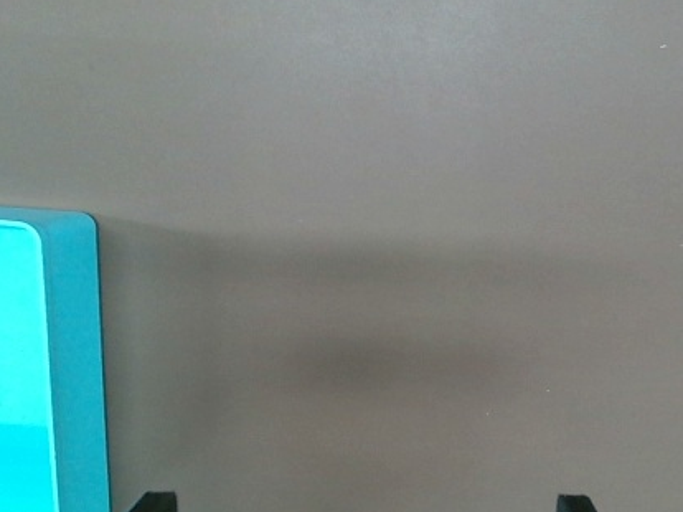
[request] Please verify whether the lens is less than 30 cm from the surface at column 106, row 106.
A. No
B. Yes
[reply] A
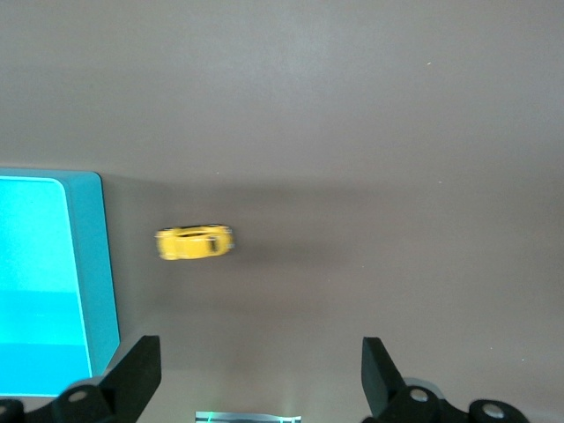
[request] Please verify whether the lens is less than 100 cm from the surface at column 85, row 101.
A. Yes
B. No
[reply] A
